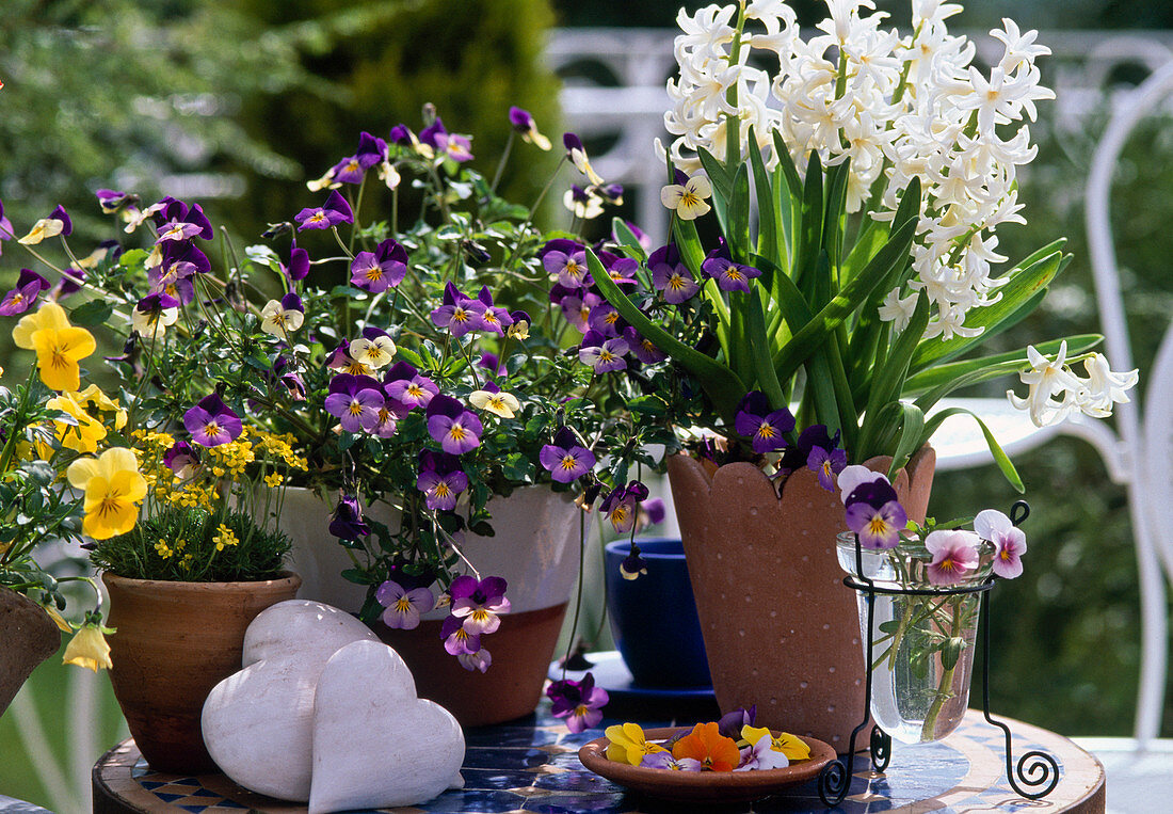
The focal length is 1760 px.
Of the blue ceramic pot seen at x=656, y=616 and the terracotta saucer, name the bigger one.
the terracotta saucer
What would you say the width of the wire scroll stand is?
0.100 meters
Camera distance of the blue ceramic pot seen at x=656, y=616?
1.115 meters
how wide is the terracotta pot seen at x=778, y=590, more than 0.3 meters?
no
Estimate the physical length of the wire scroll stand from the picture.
0.162 meters
